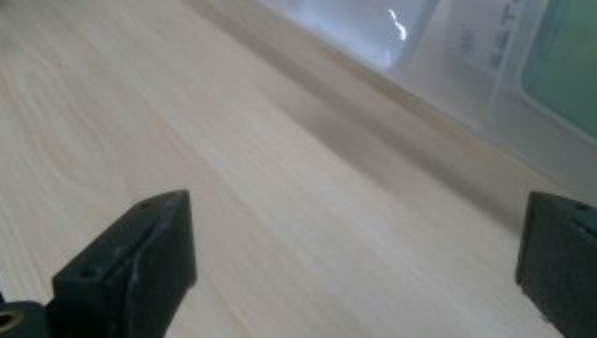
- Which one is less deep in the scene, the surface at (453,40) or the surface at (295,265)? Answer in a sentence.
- The surface at (295,265) is closest.
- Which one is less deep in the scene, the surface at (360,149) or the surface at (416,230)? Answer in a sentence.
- The surface at (416,230) is closest.
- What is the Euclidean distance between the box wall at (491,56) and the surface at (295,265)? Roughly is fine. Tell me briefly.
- Somewhere around 14 cm.
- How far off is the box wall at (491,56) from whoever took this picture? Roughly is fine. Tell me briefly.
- Somewhere near 21 cm.
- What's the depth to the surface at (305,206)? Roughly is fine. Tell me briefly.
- Around 20 cm.
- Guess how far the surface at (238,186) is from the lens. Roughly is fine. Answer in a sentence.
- I'd estimate 21 cm.
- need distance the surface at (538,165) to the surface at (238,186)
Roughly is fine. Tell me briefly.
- roughly 14 cm
